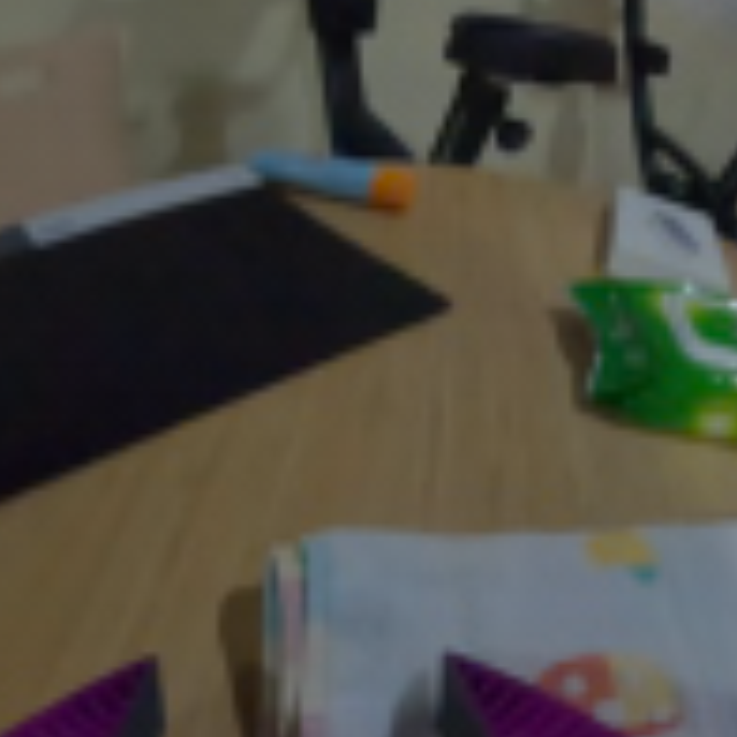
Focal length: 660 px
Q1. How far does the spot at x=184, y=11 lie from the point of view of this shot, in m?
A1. About 1.537 m from the camera.

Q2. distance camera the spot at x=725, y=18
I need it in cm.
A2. I'd say 226.4 cm.

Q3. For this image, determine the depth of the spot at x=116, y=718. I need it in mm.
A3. 111 mm, roughly.

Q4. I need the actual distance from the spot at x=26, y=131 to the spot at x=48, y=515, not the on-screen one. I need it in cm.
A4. Around 100.1 cm.

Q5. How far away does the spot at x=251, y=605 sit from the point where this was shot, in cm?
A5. I'd estimate 22.4 cm.

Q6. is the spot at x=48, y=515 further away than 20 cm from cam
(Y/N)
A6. Y

